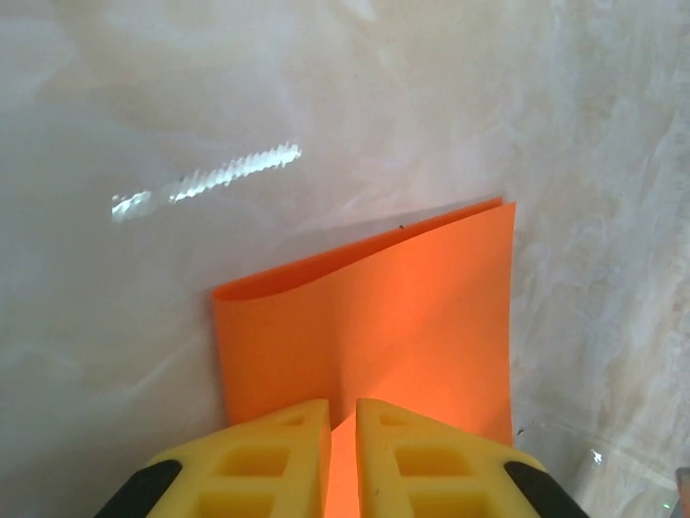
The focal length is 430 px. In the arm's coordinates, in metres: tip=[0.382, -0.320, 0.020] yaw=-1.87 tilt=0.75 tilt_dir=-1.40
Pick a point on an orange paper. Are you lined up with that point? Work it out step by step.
Orange paper: pixel (394, 317)
Where the gripper would land, going straight down: (326, 408)
Error right in the picture ≈ 0.019 m
Error up in the picture ≈ 0.019 m
Picture right, in the arm's axes = (cos(yaw), sin(yaw)) = (cos(-1.87), sin(-1.87)) = (-0.295, -0.956)
Picture up, in the arm's axes = (-sin(yaw), cos(yaw)) = (0.956, -0.295)
Move = error right × picture right + error up × picture up = 0.019 × (-0.295, -0.956) + 0.019 × (0.956, -0.295) = (0.013, -0.024) m
New position = tip + move = (0.382, -0.320) + (0.013, -0.024) = (0.395, -0.344) m
Length of the move = √(0.013² + (-0.024)²) = 0.027 m
Lined up (within 0.02 m)? 0.027 ≥ 0.02, so no
